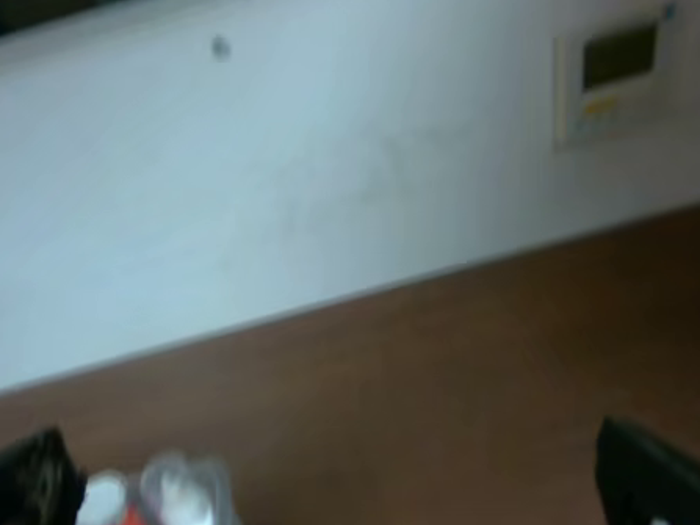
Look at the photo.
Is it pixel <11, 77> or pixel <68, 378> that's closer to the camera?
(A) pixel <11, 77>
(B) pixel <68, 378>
(A)
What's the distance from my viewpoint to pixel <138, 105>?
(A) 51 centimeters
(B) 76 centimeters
(A)
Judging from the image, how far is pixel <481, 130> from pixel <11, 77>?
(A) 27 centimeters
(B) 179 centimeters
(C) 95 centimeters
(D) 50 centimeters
(D)
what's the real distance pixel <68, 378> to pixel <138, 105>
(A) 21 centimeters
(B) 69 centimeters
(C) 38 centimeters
(C)
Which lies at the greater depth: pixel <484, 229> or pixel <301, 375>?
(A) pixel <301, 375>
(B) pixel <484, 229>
(B)
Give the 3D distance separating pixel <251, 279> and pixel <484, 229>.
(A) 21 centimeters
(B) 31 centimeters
(B)
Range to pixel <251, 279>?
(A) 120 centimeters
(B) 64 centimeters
(B)
